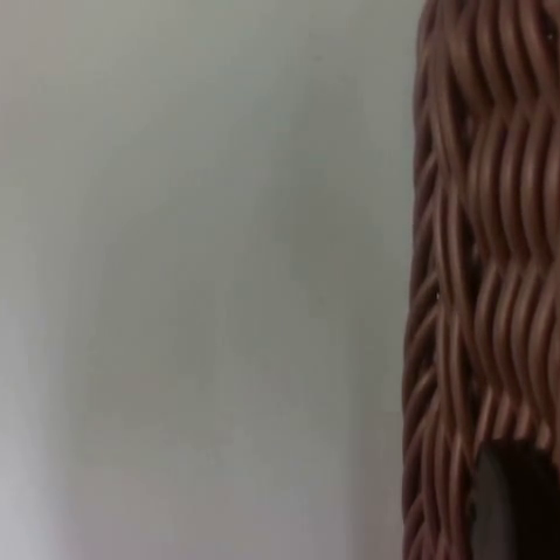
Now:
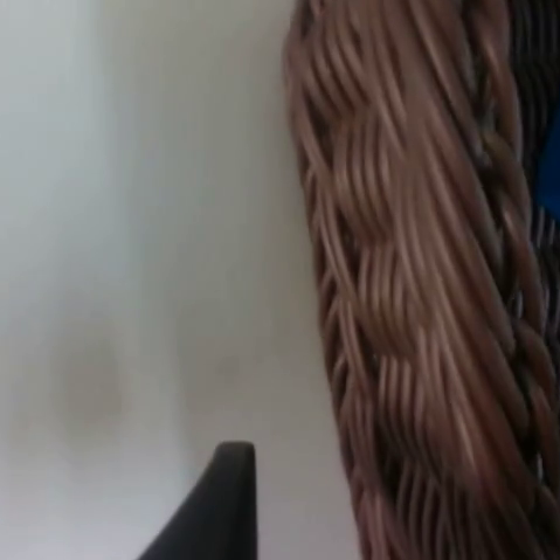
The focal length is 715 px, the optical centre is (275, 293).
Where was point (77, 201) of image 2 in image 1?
out of view
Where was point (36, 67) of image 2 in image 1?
out of view
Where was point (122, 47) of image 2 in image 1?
out of view
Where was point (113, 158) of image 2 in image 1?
out of view
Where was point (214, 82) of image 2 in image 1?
out of view
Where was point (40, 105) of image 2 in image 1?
out of view
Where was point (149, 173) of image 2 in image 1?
out of view
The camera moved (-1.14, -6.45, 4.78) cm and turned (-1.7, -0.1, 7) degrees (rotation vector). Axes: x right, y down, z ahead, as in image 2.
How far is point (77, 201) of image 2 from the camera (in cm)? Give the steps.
Match in image 1: out of view, so can't triangulate
Depth by eye ≈ 14.6 cm
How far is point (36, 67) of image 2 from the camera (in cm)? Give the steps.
Match in image 1: out of view, so can't triangulate
Depth by eye ≈ 14.2 cm
